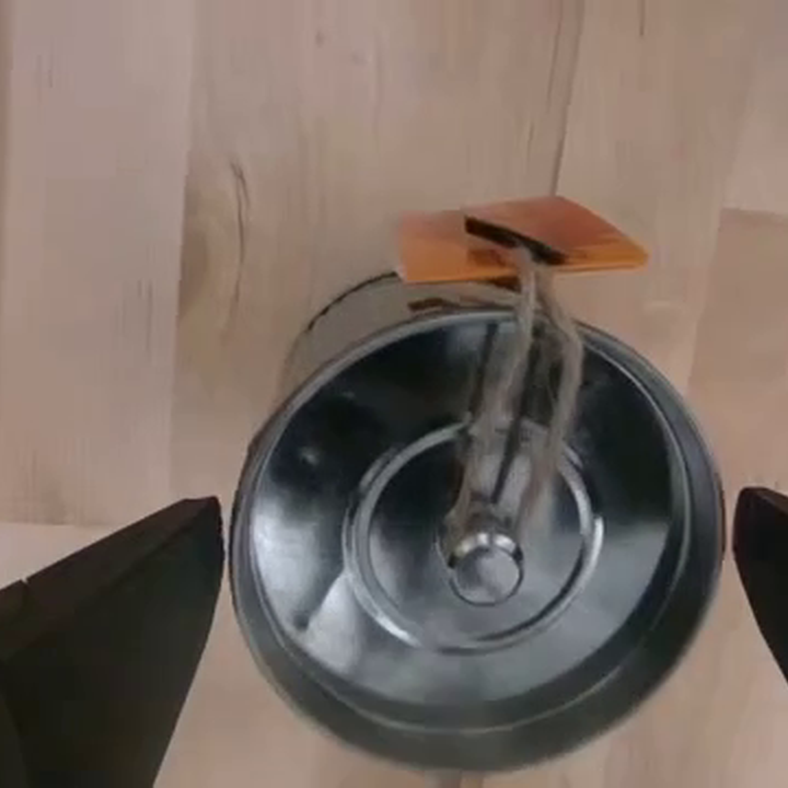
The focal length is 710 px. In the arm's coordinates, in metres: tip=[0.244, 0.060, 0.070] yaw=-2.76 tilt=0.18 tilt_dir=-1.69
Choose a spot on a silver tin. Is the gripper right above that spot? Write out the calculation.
Silver tin: pixel (478, 546)
Spot straight below the gripper: (486, 520)
Gap right in the picture ≈ -0.002 m
Gap up in the picture ≈ -0.002 m
Picture right, in the arm's axes = (cos(yaw), sin(yaw)) = (cos(-2.76), sin(-2.76)) = (-0.928, -0.372)
Picture up, in the arm's axes = (-sin(yaw), cos(yaw)) = (0.372, -0.928)
Move = gap right × picture right + gap up × picture up = -0.002 × (-0.928, -0.372) + (-0.002) × (0.372, -0.928) = (0.001, 0.003) m
New position = tip + move = (0.244, 0.060) + (0.001, 0.003) = (0.245, 0.063) m
Distance to move = √(0.001² + 0.003²) = 0.003 m
Lined up (within 0.02 m)? 0.003 < 0.02, so yes
